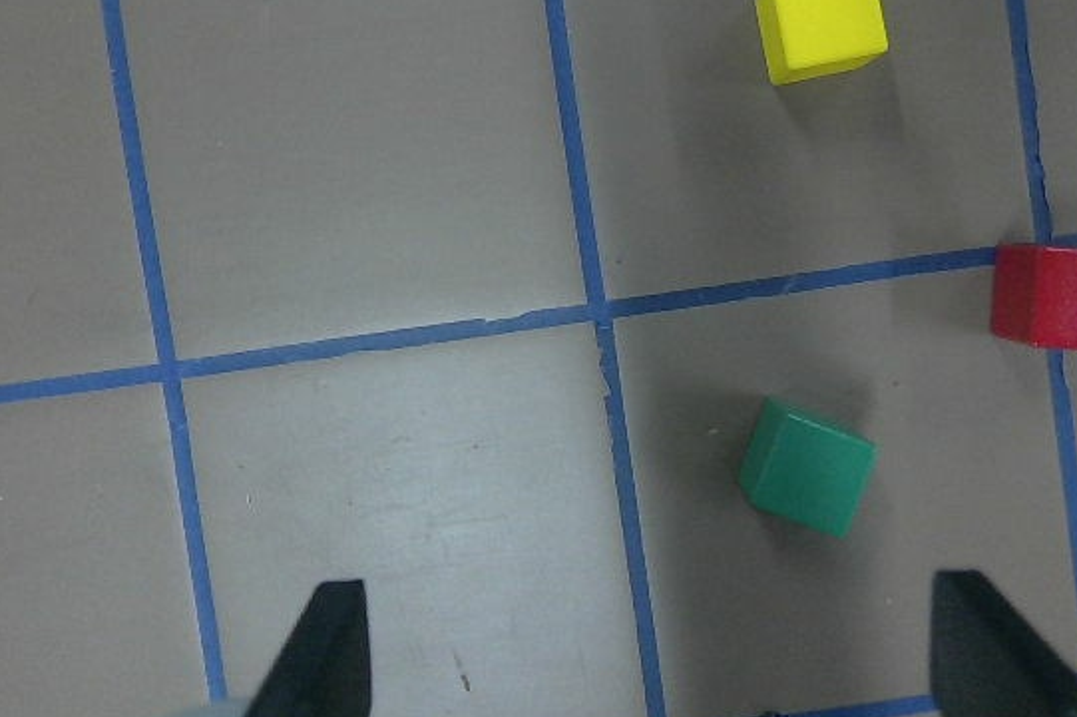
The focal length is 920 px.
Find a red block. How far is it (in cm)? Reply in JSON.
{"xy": [1064, 299], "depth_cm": 44.5}
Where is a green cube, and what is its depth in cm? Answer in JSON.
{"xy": [807, 469], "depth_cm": 44.8}
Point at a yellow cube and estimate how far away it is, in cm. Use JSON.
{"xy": [819, 10], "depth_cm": 44.3}
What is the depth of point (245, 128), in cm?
50.1
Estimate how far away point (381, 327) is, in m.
0.502
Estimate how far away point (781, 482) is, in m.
0.449
